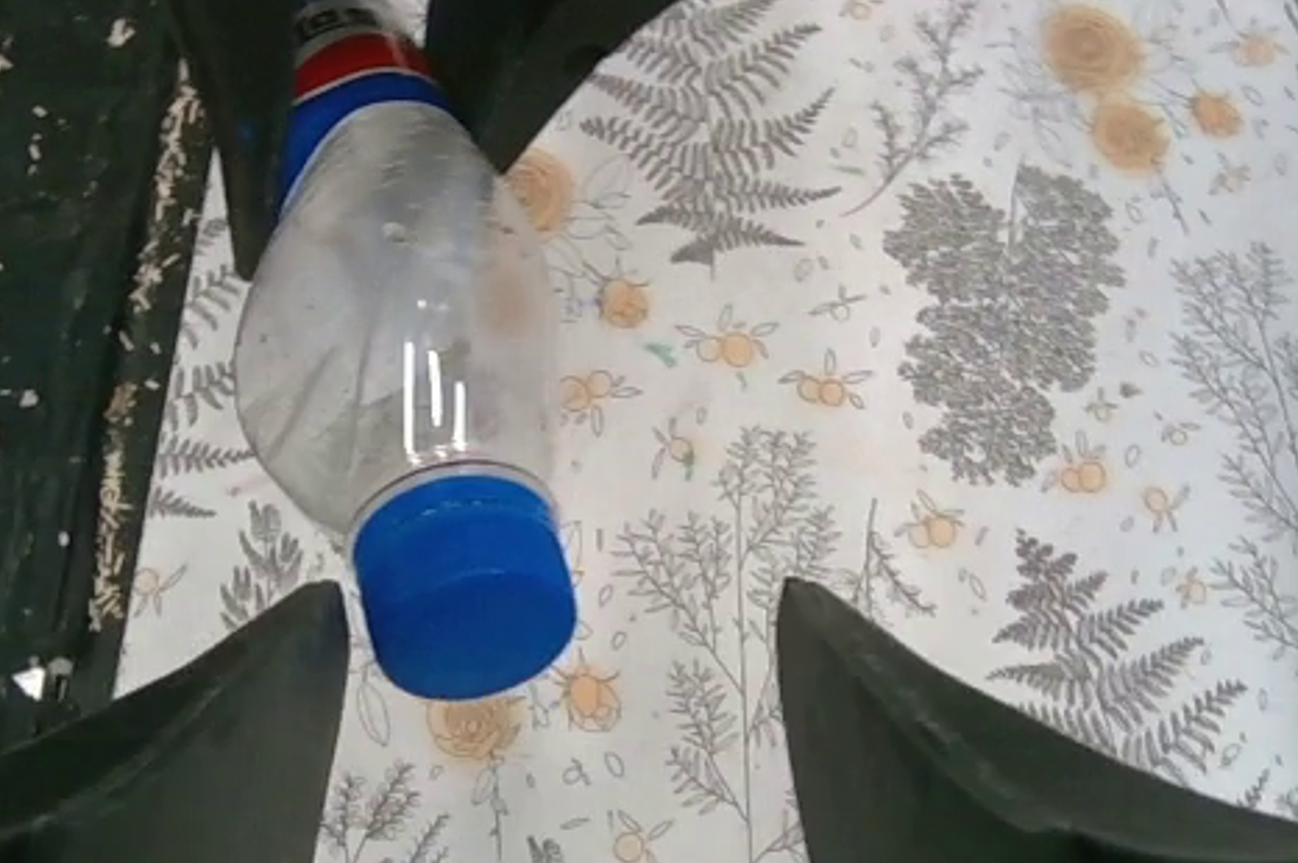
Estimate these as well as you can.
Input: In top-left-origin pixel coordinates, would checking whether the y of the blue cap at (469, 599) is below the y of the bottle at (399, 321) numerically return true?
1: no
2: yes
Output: 1: no
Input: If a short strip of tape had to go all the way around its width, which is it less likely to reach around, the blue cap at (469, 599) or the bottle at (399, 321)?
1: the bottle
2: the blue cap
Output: 1: the bottle
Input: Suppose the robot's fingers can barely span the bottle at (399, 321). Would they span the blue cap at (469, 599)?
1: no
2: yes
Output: 2: yes
